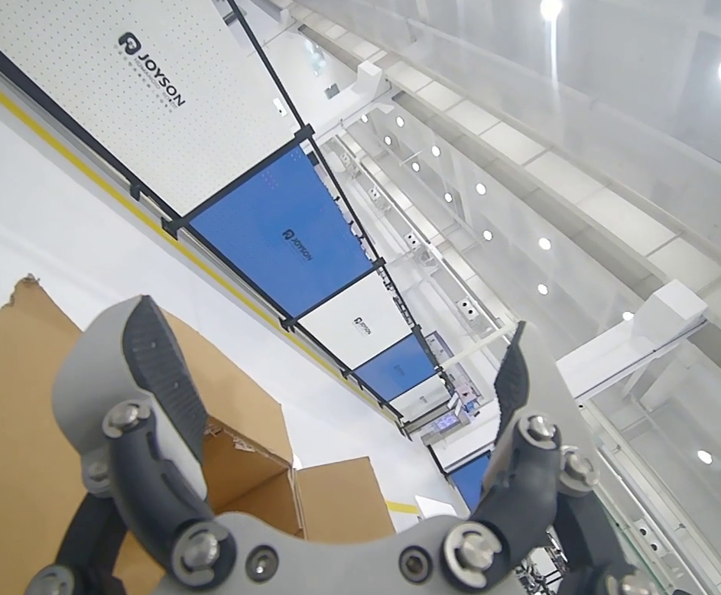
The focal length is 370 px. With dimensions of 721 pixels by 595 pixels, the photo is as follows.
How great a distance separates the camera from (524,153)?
7375mm

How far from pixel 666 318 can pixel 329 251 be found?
5.626 m

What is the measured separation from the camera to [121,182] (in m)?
2.101

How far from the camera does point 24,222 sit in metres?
1.281

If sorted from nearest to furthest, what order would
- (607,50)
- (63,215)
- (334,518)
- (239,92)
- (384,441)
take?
1. (334,518)
2. (63,215)
3. (239,92)
4. (384,441)
5. (607,50)

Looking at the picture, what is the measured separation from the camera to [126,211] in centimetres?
199.1

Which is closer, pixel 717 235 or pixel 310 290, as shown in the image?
pixel 310 290

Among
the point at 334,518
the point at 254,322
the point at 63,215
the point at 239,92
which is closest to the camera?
the point at 334,518

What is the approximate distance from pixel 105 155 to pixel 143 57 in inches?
22.75

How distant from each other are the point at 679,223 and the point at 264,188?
266.38 inches

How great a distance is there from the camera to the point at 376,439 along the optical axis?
166.31 inches

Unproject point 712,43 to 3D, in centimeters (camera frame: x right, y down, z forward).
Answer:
(441.4, -318.7, 432.4)

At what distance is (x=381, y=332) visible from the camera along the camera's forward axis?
417.4 centimetres

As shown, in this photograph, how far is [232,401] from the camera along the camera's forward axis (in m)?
0.482

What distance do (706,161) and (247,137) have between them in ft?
21.510

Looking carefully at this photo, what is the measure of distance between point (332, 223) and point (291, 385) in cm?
132.0

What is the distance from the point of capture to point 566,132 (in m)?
6.822

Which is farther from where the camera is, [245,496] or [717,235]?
[717,235]

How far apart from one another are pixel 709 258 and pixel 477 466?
5.177 metres

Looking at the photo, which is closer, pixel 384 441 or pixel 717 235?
pixel 384 441

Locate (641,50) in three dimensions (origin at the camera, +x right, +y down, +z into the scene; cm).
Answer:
(403.1, -356.2, 516.4)

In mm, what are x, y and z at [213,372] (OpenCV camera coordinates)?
(-197, 102, 478)

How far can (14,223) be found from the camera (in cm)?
123.6
